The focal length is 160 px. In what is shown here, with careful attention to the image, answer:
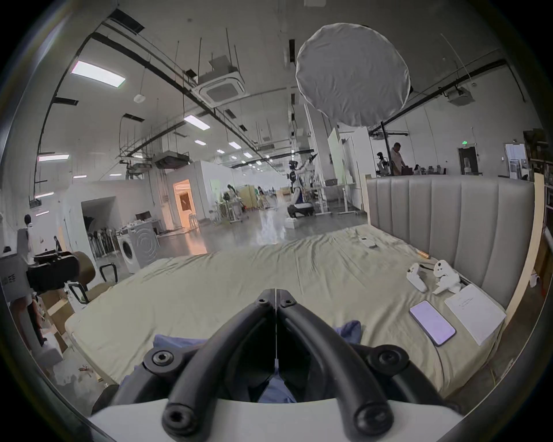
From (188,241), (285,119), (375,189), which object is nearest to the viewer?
(375,189)

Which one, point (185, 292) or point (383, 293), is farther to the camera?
point (185, 292)

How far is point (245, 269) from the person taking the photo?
87.3 centimetres

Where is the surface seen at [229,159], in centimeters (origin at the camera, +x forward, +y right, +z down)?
(769.3, -236.4, -314.0)

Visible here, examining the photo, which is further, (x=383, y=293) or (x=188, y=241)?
(x=188, y=241)

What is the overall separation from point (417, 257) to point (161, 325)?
1104mm

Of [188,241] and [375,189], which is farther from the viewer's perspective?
[188,241]

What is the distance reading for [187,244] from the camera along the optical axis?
4.023m

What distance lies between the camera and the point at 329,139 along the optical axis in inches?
166.36

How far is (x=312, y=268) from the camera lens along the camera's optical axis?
2.418 ft

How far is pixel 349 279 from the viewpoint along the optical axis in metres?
0.581

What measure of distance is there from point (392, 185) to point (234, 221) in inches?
219.42

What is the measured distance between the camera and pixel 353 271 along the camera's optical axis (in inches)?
24.80

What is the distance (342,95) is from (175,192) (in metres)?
8.091

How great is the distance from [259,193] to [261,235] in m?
4.402

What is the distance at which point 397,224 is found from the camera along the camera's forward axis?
765 millimetres

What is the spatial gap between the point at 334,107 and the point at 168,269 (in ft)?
5.880

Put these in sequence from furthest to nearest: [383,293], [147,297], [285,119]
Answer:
1. [285,119]
2. [147,297]
3. [383,293]

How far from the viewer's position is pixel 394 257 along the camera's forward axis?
619 mm

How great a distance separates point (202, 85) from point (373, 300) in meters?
3.915

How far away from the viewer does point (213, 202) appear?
7.294m

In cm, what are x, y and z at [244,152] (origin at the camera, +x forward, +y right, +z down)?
(768.5, -162.7, -344.4)

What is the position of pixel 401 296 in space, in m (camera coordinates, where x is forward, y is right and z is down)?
(0.393, 0.407, 0.246)
